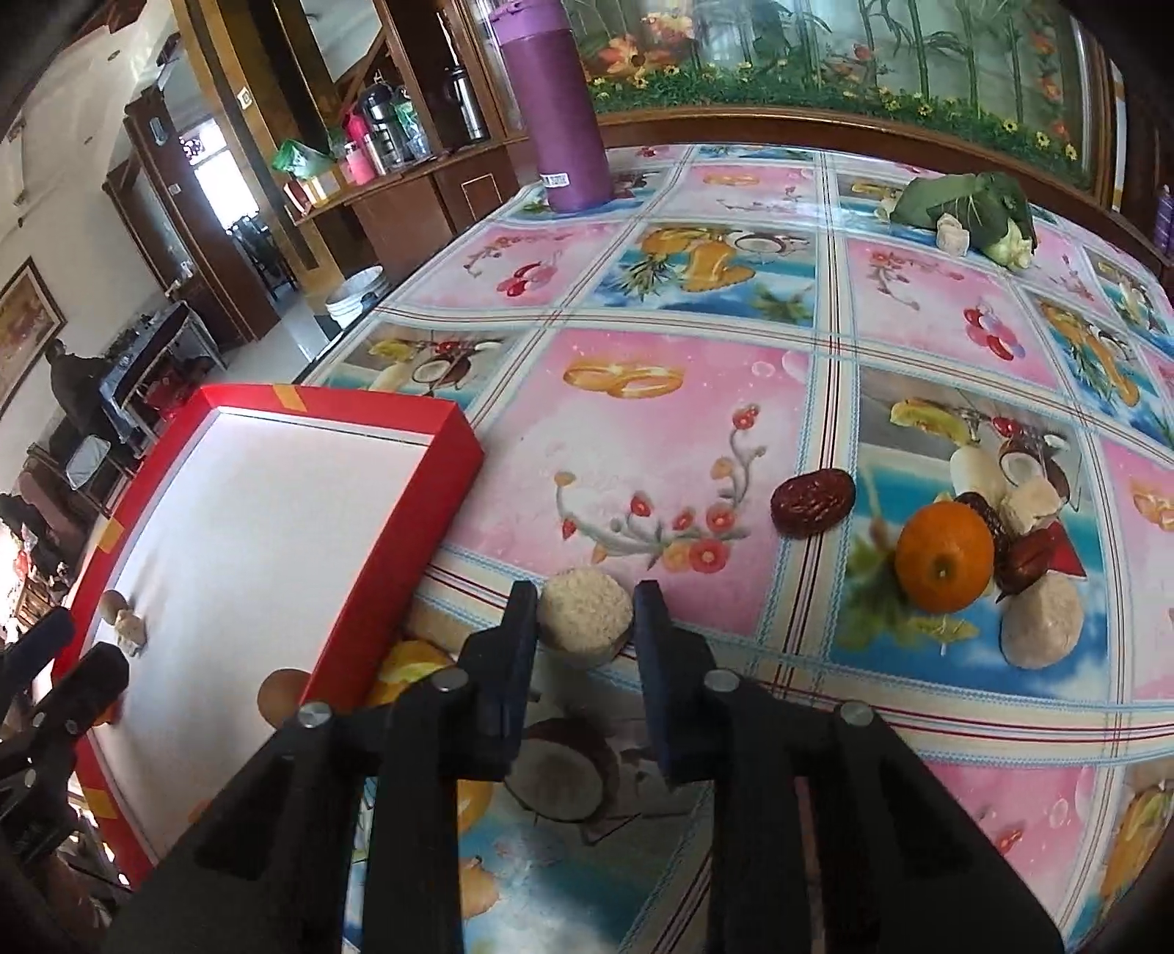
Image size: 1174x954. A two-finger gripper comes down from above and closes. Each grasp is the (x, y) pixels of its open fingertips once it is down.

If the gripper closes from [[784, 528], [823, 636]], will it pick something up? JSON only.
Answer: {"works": false, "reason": "finger_hits_object"}

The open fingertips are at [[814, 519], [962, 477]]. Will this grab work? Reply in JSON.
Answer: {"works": false, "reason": "finger_hits_object"}

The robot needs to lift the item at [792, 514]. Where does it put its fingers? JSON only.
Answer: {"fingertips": [[794, 467], [829, 562]]}

